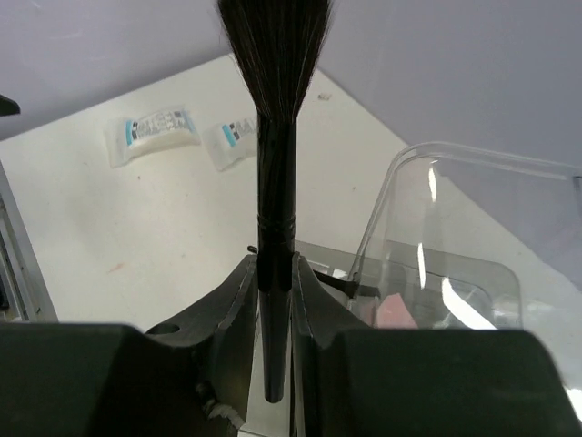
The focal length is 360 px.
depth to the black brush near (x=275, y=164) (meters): 0.124
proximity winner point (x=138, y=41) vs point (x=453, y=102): point (x=453, y=102)
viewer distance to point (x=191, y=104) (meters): 0.789
